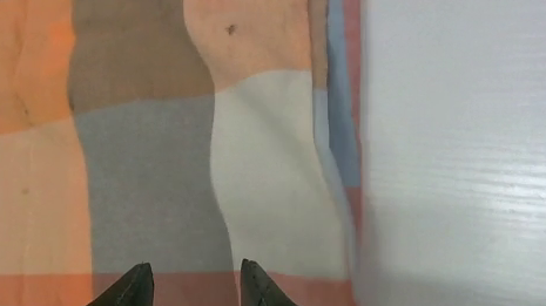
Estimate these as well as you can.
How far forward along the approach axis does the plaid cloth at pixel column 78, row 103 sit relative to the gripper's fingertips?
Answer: 0.168 m
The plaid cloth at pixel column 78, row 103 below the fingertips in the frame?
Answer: no
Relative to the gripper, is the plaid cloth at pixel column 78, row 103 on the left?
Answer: yes
